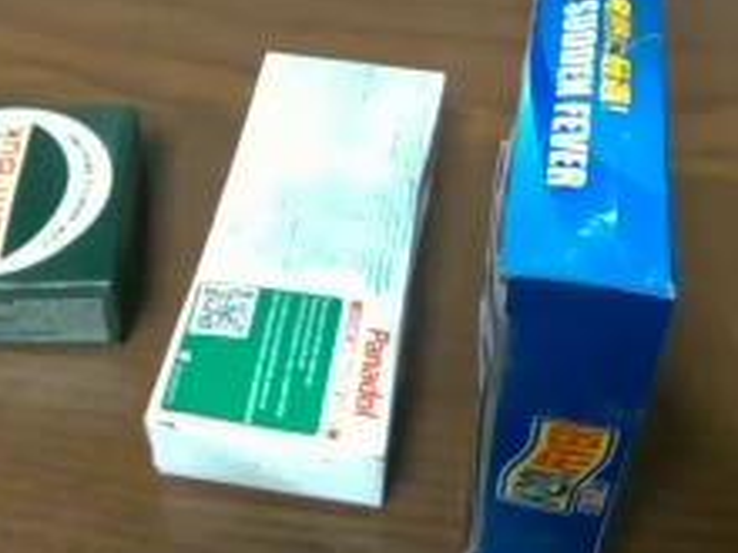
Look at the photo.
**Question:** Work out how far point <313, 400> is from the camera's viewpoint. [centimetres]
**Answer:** Approximately 23.2 cm

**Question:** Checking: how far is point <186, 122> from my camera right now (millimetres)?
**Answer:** Approximately 318 mm

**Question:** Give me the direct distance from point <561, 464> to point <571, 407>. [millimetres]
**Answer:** Approximately 19 mm

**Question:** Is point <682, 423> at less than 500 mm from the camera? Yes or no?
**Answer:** Yes

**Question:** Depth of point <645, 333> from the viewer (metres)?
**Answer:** Approximately 0.158 m

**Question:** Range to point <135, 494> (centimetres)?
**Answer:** Approximately 24.4 cm

